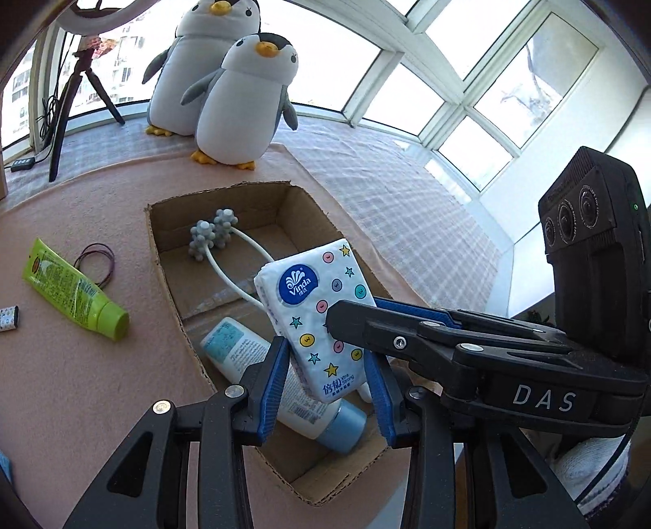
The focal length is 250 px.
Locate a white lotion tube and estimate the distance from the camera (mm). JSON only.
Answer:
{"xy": [243, 355], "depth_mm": 172}

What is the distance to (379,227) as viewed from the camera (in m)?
0.43

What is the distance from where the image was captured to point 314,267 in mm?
123

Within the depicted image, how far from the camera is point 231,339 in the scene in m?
0.18

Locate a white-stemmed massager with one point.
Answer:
(216, 236)

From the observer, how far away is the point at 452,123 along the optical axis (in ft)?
3.59

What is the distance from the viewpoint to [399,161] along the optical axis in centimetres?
75.3

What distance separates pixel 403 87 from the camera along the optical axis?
77.9 centimetres

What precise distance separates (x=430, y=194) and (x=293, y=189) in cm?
58.0

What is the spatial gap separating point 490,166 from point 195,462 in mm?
1593

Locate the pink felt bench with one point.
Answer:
[81,387]

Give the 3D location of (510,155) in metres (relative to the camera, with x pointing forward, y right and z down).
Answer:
(0.973, 1.001, -0.669)

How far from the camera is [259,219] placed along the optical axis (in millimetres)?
282

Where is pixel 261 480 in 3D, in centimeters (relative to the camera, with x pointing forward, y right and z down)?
(14.6, -5.2, 16.1)

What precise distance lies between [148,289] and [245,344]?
113mm

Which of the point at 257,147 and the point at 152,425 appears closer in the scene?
the point at 152,425

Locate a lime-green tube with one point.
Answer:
[73,291]

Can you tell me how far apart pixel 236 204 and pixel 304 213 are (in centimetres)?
7.7

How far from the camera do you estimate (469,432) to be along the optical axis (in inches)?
2.37

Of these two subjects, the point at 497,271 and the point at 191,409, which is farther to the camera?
the point at 497,271

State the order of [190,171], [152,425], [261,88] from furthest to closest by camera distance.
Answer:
1. [190,171]
2. [261,88]
3. [152,425]
